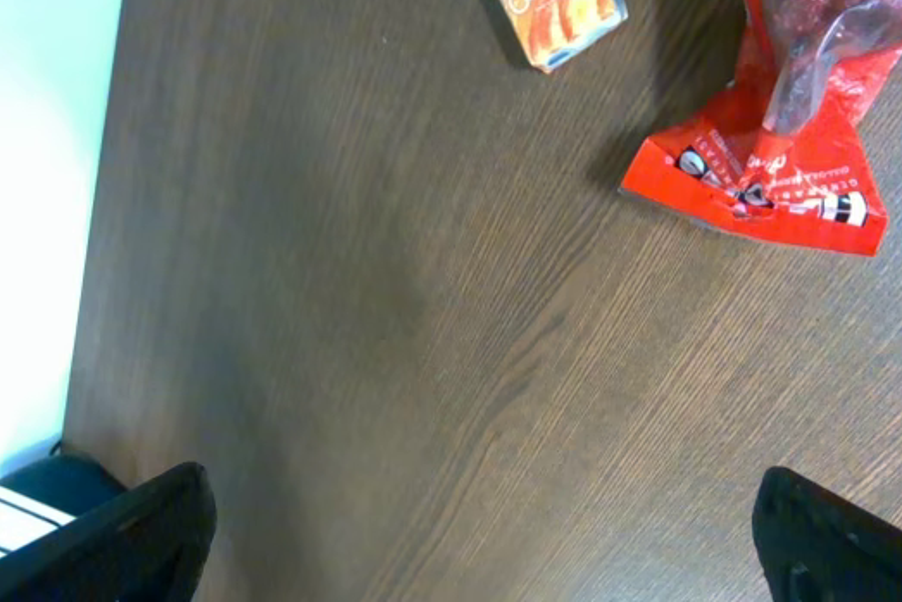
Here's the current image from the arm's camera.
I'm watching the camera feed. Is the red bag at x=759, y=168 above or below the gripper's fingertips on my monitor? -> above
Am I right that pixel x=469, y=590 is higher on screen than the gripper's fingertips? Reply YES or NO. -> NO
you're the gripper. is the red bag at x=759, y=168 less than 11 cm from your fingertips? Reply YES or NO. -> NO
